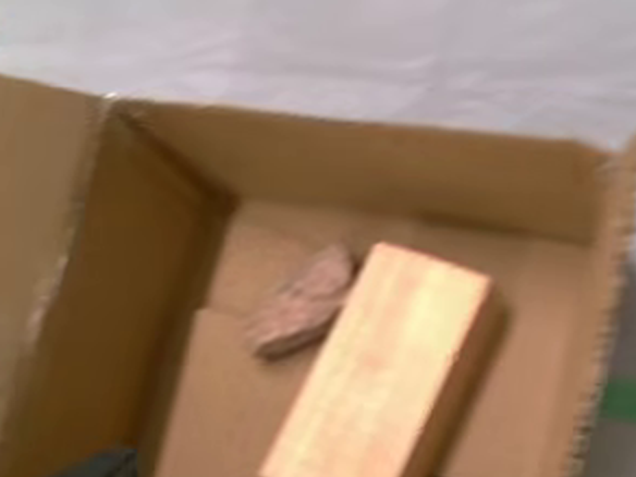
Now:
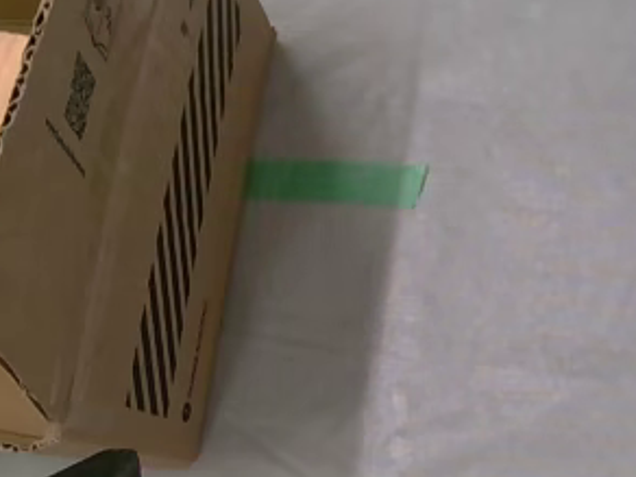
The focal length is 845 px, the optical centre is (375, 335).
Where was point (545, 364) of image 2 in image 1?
out of view
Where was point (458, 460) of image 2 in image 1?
out of view
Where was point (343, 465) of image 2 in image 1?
out of view
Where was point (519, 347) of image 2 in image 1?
out of view
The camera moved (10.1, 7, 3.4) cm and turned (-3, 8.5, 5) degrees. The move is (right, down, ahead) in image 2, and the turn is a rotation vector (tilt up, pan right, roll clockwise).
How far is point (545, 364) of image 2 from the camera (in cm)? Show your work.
Same point in image 1: out of view, so can't triangulate
Depth ≈ 32.9 cm
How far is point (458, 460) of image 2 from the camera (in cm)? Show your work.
Same point in image 1: out of view, so can't triangulate
Depth ≈ 32.7 cm
